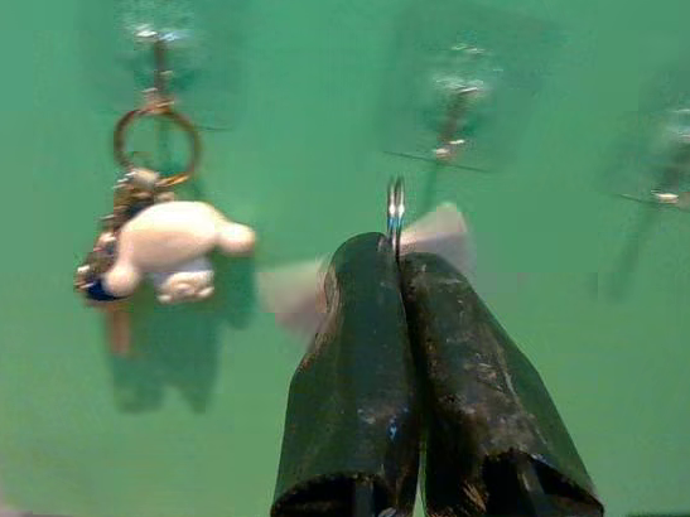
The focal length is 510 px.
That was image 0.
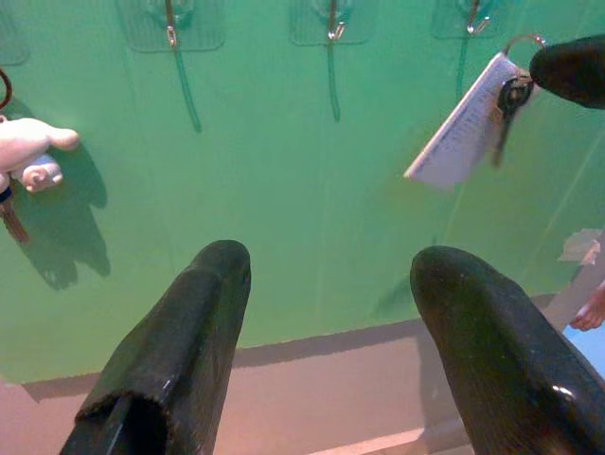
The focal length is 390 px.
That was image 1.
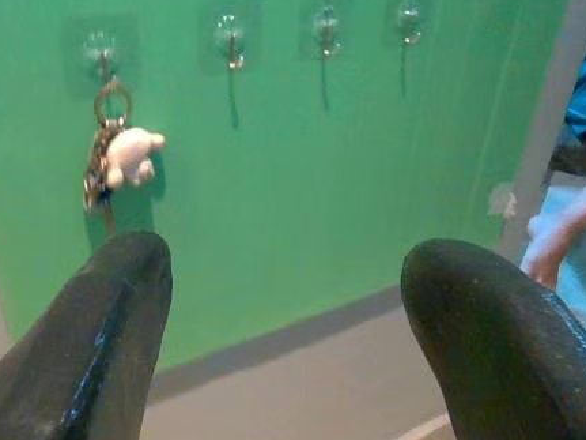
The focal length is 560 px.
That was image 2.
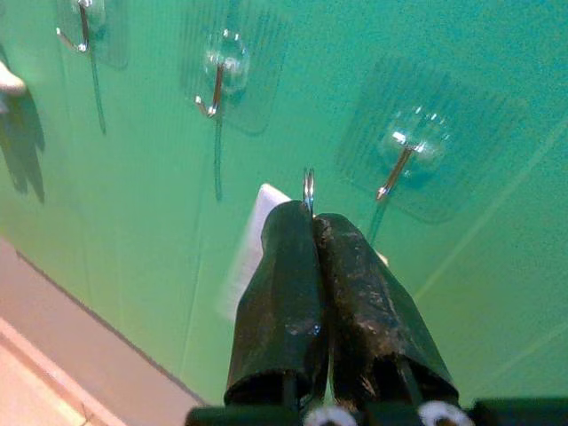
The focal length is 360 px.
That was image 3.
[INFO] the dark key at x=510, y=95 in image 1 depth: 25.1 centimeters.
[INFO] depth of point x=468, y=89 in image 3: 11.8 centimeters.
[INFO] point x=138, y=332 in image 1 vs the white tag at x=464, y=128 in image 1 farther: The white tag at x=464, y=128 in image 1.
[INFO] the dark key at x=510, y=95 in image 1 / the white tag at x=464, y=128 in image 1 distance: 3.5 centimeters.
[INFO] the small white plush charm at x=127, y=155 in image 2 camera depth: 36.0 centimeters.
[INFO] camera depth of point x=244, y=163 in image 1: 26.0 centimeters.
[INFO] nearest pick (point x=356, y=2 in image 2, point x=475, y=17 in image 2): Point x=356, y=2 in image 2.
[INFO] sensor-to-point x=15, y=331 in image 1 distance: 29.7 centimeters.
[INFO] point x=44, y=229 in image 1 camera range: 25.1 centimeters.
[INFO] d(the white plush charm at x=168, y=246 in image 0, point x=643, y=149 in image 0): 16.8 centimeters.
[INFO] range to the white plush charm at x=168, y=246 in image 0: 17.0 centimeters.
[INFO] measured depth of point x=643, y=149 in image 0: 17.5 centimeters.
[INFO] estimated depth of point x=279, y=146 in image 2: 46.5 centimeters.
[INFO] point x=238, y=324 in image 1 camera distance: 9.0 centimeters.
